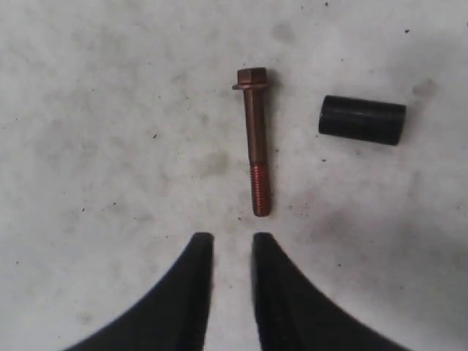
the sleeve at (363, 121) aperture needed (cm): 1.7
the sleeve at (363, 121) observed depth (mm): 152
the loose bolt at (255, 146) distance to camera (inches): 6.9
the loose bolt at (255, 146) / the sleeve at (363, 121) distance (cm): 5.0
